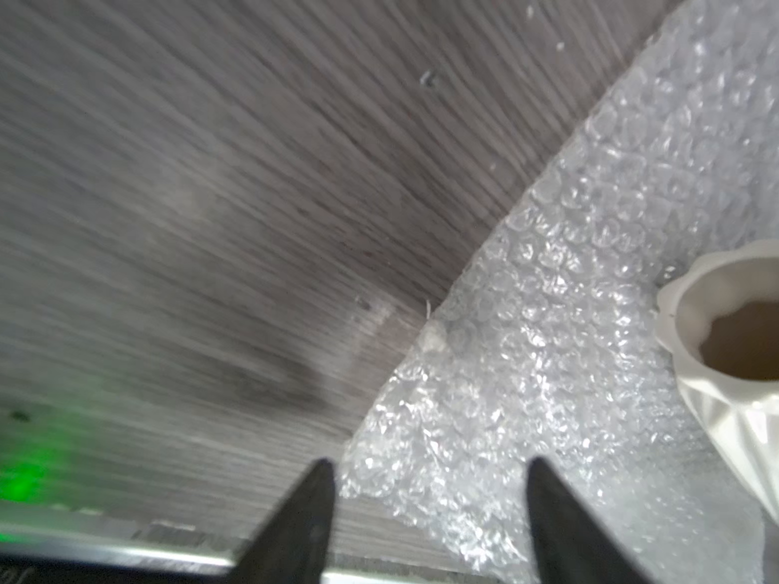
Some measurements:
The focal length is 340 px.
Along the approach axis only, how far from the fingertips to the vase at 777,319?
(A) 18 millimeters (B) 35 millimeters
B
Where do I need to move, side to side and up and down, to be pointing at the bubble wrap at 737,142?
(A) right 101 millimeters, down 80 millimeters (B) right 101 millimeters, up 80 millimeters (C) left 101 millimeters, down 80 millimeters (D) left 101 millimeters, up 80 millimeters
B
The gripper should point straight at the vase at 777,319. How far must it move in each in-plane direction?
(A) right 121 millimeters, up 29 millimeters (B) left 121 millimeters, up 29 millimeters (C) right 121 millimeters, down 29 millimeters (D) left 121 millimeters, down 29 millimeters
A
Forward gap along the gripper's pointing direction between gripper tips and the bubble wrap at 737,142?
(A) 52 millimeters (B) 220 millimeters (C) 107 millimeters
A
